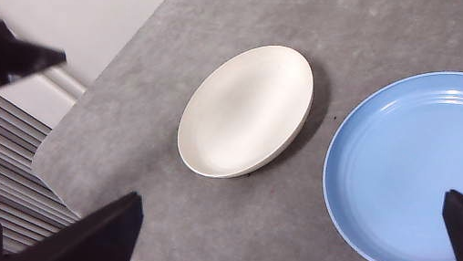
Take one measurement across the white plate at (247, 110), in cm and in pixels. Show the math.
Physical size ~ 19.3 cm
Opposite edges: (191, 168), (301, 57)
Size in pixels = sqrt((301 - 191)**2 + (168 - 57)**2) = 156 px
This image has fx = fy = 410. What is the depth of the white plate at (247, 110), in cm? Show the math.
Distance = focal length * physical size / size in pixels = 410 * 19.3 / 156 = 50.7 cm
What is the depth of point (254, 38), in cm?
64.2
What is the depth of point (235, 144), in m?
0.507
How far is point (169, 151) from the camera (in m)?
0.580
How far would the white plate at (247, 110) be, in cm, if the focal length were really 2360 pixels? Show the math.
Distance = focal length * physical size / size in pixels = 2360 * 19.3 / 156 = 292.0 cm
